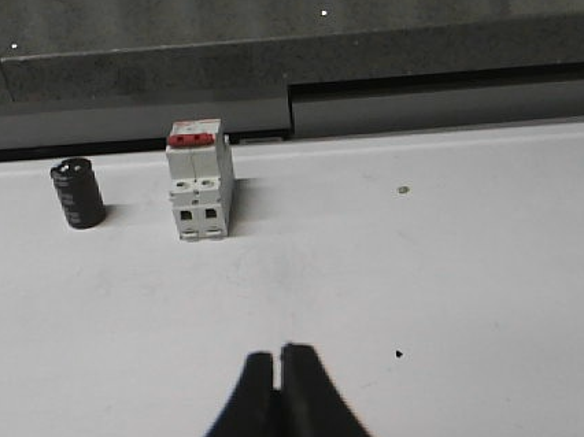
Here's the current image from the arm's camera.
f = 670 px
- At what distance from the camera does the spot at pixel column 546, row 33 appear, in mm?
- Around 516 mm
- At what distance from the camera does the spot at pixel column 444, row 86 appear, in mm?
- Around 564 mm
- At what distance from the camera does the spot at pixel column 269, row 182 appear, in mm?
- Around 534 mm
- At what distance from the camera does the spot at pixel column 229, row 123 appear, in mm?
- Around 581 mm
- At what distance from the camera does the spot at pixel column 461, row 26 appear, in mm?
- Around 515 mm
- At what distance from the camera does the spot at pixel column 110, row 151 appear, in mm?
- Around 602 mm
